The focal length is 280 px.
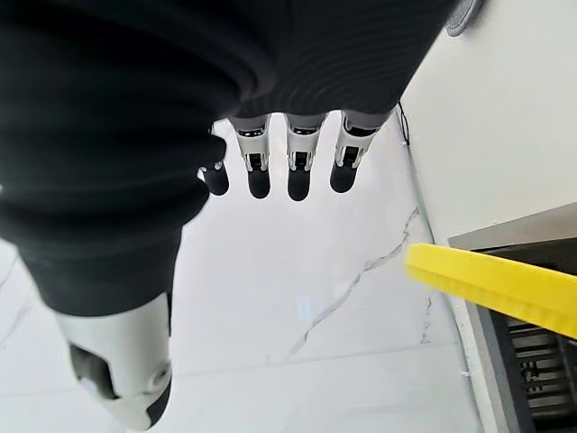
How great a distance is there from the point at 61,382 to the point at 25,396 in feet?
0.39

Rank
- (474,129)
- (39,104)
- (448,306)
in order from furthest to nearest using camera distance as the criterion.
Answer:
(448,306) > (474,129) > (39,104)

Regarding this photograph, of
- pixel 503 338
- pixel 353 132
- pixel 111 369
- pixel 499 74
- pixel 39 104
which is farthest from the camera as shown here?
pixel 503 338

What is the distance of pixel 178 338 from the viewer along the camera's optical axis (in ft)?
2.02

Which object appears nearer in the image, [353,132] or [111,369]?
[111,369]

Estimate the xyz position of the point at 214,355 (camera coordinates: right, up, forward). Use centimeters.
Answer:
(-12.6, -25.7, 59.4)

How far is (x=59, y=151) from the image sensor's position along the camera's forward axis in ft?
0.13

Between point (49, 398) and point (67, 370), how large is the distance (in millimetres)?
85

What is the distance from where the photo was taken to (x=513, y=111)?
0.20 meters

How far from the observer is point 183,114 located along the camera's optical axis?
5.0 cm

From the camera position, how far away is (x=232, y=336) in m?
0.59

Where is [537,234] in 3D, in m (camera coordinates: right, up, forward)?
(0.190, -0.002, 0.205)

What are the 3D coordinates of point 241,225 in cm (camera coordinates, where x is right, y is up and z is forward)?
(-7.1, 1.5, 59.9)

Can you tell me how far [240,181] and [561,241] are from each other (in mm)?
509

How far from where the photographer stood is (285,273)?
56.9cm

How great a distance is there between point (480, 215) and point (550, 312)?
20.1 cm

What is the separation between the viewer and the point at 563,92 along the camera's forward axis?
15.2cm

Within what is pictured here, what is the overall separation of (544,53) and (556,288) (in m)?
0.14

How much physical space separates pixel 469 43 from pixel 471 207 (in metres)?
0.16

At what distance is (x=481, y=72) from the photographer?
9.05 inches

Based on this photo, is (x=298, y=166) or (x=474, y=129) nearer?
(x=298, y=166)

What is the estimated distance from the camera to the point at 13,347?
663mm

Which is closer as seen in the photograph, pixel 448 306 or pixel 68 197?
pixel 68 197
